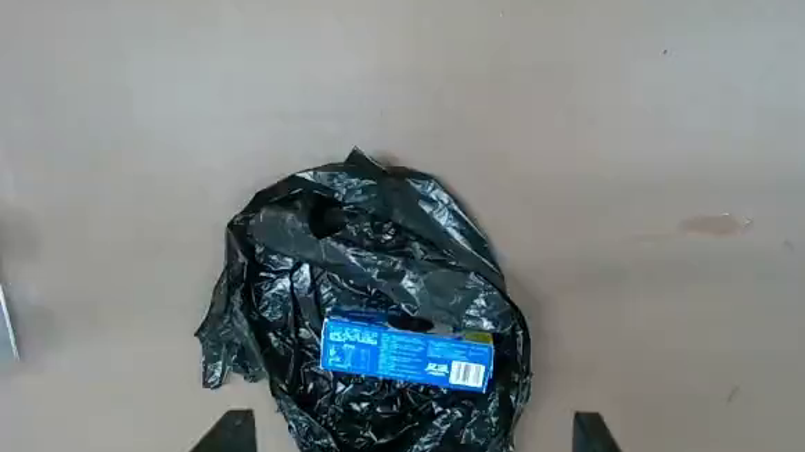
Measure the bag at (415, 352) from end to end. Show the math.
Physical size ≈ 37.2 cm
Opposite edges: (233, 218), (516, 427)
Size in pixels = √((516 − 233)² + (427 − 218)²) = 352 px
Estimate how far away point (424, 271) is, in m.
0.497
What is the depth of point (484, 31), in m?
0.548
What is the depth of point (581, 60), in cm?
55.4
